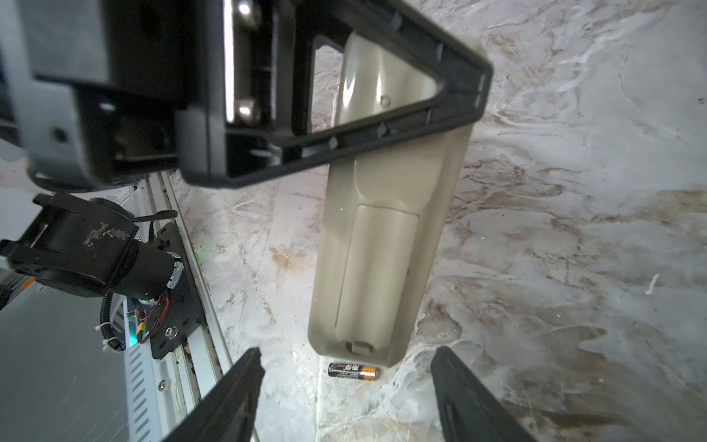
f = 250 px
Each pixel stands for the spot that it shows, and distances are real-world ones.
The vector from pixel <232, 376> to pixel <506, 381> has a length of 19.5 centimetres.
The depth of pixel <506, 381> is 18.1 centimetres.
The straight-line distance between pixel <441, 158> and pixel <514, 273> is 17.9 centimetres.
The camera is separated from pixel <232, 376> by 7.6 centimetres.
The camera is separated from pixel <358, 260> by 9.7 centimetres.
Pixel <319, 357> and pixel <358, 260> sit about 17.9 centimetres from each other.
